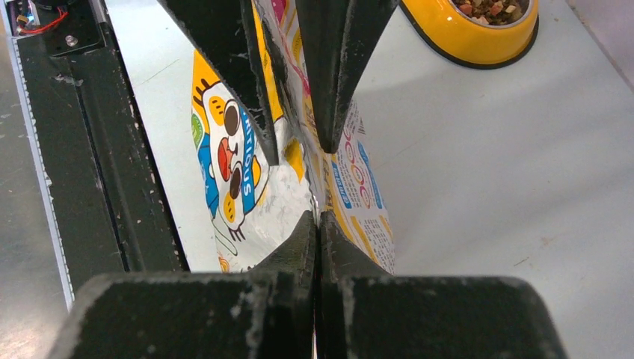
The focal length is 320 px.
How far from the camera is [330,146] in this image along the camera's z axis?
142mm

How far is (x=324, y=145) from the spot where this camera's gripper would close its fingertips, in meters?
0.03

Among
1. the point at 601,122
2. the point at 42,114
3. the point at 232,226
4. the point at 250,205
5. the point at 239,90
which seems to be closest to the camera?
the point at 239,90

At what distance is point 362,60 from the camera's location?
0.11 m

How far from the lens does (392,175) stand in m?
0.43

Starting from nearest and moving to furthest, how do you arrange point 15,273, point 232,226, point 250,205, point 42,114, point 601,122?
point 250,205 → point 232,226 → point 15,273 → point 42,114 → point 601,122

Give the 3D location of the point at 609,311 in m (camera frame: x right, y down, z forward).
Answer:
(0.370, 0.168, 0.406)

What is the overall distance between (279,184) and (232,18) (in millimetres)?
94

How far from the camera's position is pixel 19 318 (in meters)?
0.35

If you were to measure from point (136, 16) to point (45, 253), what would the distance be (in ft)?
1.14

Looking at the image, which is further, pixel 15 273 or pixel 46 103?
pixel 46 103

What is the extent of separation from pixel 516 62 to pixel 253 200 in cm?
50.3

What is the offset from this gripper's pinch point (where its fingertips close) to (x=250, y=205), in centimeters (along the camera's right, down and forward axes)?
(-4.2, -0.2, 5.4)

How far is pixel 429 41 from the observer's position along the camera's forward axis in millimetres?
494

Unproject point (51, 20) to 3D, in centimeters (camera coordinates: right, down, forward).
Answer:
(-37.6, -22.4, 44.8)

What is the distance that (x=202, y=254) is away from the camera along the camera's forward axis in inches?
15.21

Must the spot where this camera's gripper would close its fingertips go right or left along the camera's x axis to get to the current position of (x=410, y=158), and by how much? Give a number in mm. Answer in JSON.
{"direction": "right", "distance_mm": 125}

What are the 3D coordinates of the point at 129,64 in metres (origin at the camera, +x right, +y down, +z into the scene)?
(-0.266, -0.161, 0.447)

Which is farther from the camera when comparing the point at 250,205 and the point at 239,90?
the point at 250,205

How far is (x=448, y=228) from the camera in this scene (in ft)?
1.37

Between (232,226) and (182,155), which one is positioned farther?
(182,155)

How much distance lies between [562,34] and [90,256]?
76.0cm

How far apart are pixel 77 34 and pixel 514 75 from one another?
64.3 centimetres

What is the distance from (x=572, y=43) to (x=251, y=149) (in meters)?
0.59

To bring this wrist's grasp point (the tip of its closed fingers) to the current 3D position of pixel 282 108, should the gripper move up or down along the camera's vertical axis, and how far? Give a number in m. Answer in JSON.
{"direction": "up", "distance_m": 0.049}

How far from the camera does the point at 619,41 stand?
1.674 feet

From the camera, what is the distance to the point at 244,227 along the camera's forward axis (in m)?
0.22
